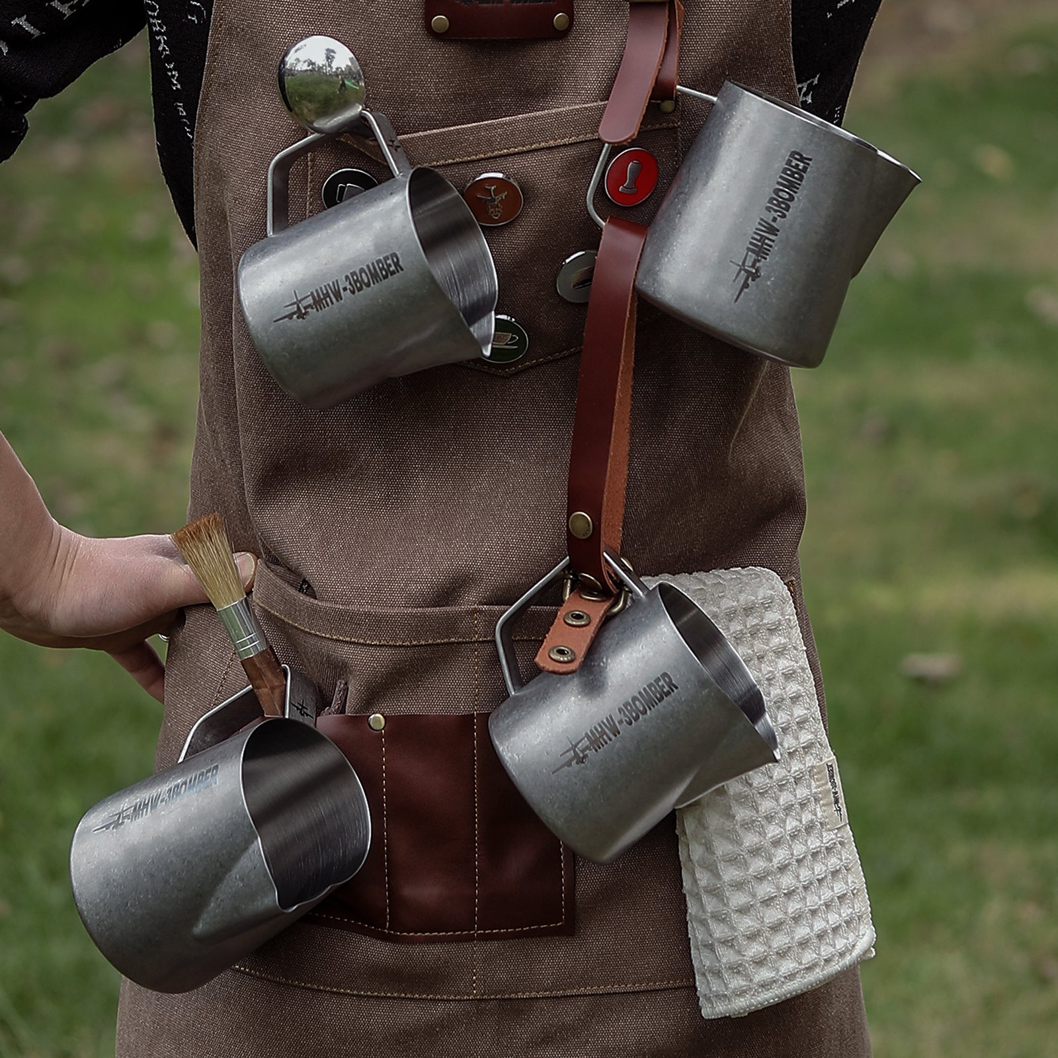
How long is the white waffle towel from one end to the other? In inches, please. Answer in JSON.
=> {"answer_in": 7.9}
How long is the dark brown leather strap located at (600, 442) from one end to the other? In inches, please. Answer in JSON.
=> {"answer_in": 7.9}
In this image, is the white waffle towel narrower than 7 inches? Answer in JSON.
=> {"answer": true}
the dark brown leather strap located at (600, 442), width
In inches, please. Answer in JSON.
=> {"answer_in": 0.9}
